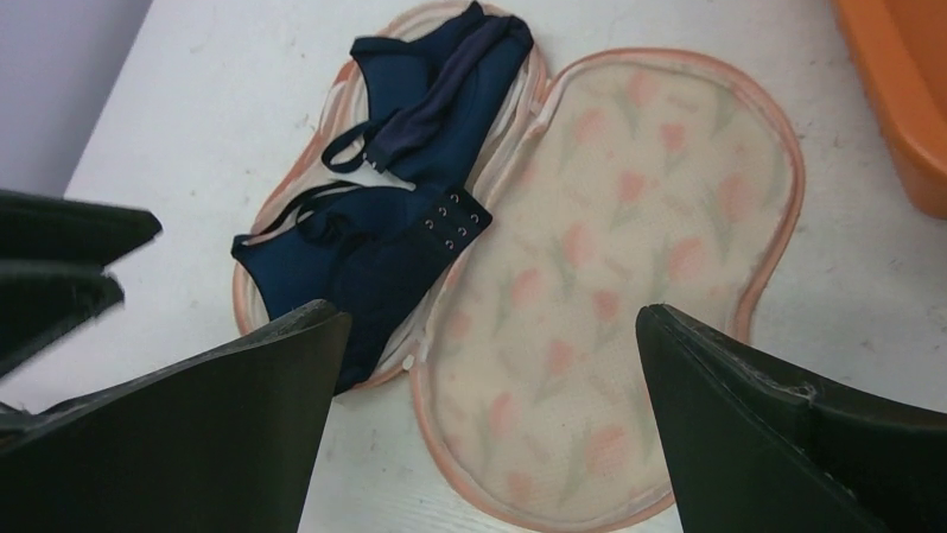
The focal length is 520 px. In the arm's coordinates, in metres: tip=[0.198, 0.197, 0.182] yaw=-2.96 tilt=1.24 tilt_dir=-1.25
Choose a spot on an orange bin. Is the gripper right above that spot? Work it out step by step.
Orange bin: pixel (920, 11)
Where the gripper would land: (606, 369)
Error right in the image ≈ 0.200 m
Error up in the image ≈ 0.200 m
Image right, in the arm's axes = (cos(yaw), sin(yaw)) = (cos(-2.96), sin(-2.96)) = (-0.984, -0.181)
Image up, in the arm's axes = (-sin(yaw), cos(yaw)) = (0.181, -0.984)
Move = error right × image right + error up × image up = 0.200 × (-0.984, -0.181) + 0.200 × (0.181, -0.984) = (-0.161, -0.233) m
Target = tip + move = (0.198, 0.197) + (-0.161, -0.233) = (0.037, -0.036) m
Distance to move = √((-0.161)² + (-0.233)²) = 0.283 m
Lined up (within 0.02 m)? 0.283 ≥ 0.02, so no
